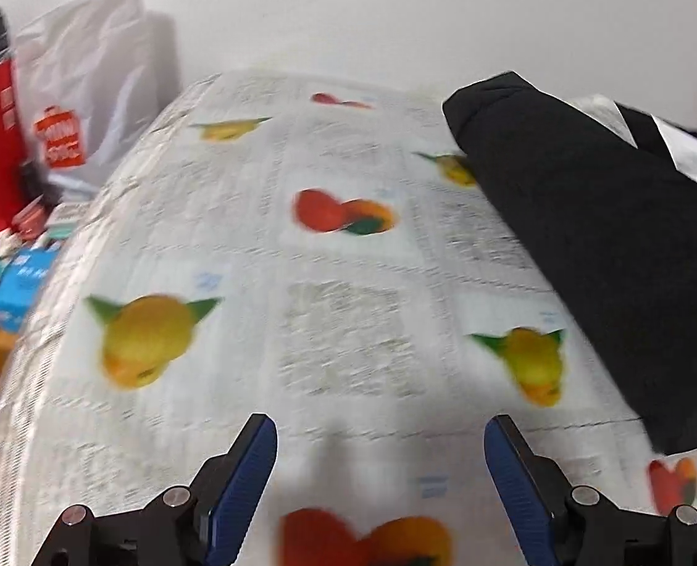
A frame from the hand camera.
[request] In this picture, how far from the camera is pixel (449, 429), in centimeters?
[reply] 18.6
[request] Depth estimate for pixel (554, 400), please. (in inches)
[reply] 8.3
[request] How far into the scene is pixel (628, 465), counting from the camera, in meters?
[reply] 0.184
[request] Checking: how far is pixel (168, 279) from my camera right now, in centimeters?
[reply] 21.9
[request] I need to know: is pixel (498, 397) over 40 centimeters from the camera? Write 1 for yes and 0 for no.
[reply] 0
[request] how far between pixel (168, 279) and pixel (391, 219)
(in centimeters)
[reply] 17.6
